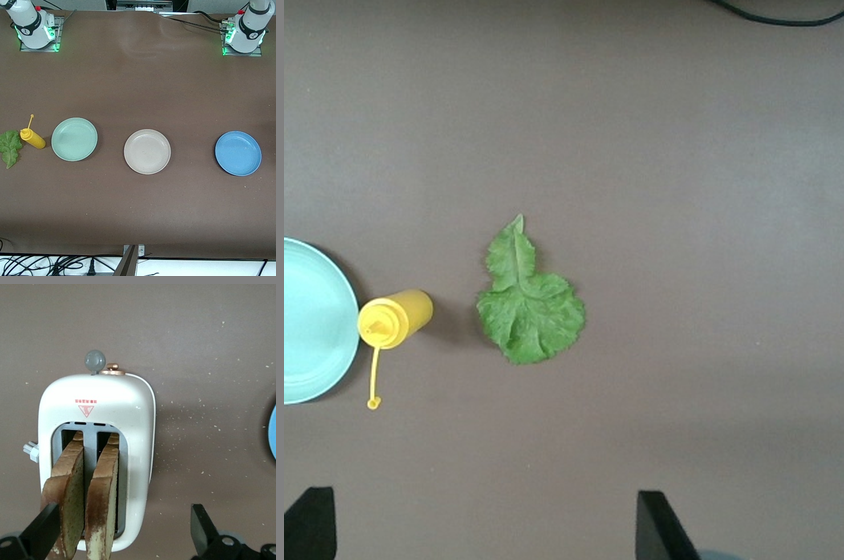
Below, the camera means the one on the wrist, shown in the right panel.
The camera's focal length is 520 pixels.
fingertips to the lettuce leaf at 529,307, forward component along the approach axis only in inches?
~17.3 inches

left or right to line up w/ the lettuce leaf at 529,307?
right

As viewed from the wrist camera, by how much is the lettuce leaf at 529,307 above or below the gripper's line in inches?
up 0.7 inches

